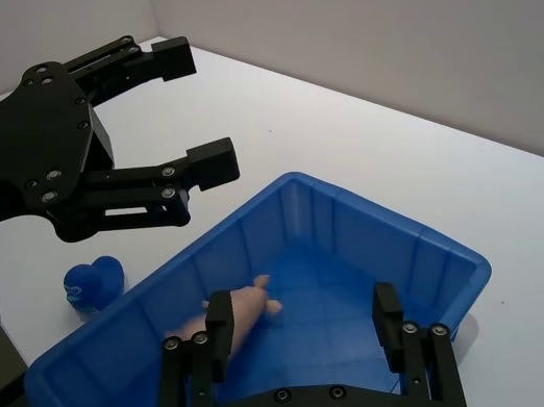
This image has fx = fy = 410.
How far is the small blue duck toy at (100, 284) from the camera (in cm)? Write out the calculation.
Real span ≈ 4.7 cm
Edges: (67, 296), (124, 276)
Span in pixels = √((124 − 67)² + (296 − 276)²) = 60 px
Depth = focal length × real span / span in pixels = 410 × 4.7 / 60 = 32.1 cm
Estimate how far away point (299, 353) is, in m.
0.303
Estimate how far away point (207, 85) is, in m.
0.656
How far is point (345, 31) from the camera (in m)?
0.556
